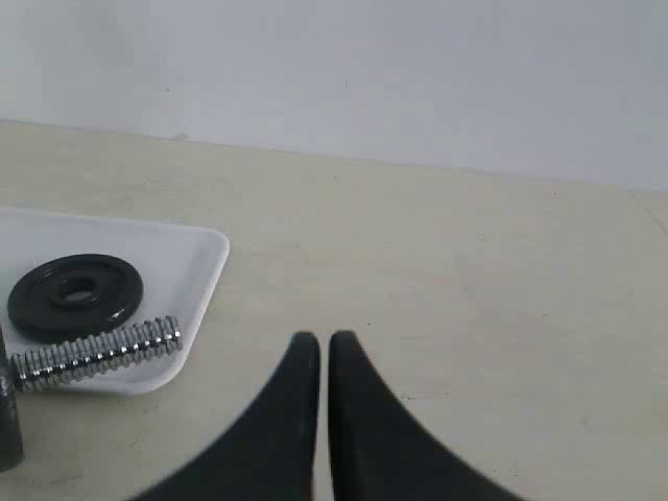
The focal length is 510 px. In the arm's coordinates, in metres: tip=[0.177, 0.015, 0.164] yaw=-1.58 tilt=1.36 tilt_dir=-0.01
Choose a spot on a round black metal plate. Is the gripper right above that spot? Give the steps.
Round black metal plate: at (75, 296)
Going straight down, the gripper lands: below the picture
Error right in the picture ≈ -0.184 m
Error up in the picture ≈ 0.225 m
Picture right, in the arm's axes = (cos(yaw), sin(yaw)) = (cos(-1.58), sin(-1.58)) = (-0.009, -1.000)
Picture up, in the arm's axes = (-sin(yaw), cos(yaw)) = (1.000, -0.009)
Move = error right × picture right + error up × picture up = -0.184 × (-0.009, -1.000) + 0.225 × (1.000, -0.009) = (0.227, 0.182) m
Target = tip + move = (0.177, 0.015) + (0.227, 0.182) = (0.404, 0.197) m
Length of the move = √(0.227² + 0.182²) = 0.291 m
Lined up (within 0.02 m)? 0.291 ≥ 0.02, so no
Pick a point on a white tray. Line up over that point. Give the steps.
White tray: at (180, 260)
Going straight down, the gripper lands: below the picture
Error right in the picture ≈ -0.121 m
Error up in the picture ≈ 0.286 m
Picture right, in the arm's axes = (cos(yaw), sin(yaw)) = (cos(-1.58), sin(-1.58)) = (-0.009, -1.000)
Picture up, in the arm's axes = (-sin(yaw), cos(yaw)) = (1.000, -0.009)
Move = error right × picture right + error up × picture up = -0.121 × (-0.009, -1.000) + 0.286 × (1.000, -0.009) = (0.287, 0.118) m
Target = tip + move = (0.177, 0.015) + (0.287, 0.118) = (0.464, 0.133) m
Length of the move = √(0.287² + 0.118²) = 0.310 m
Lined up already (within 0.02 m)? 0.310 ≥ 0.02, so no
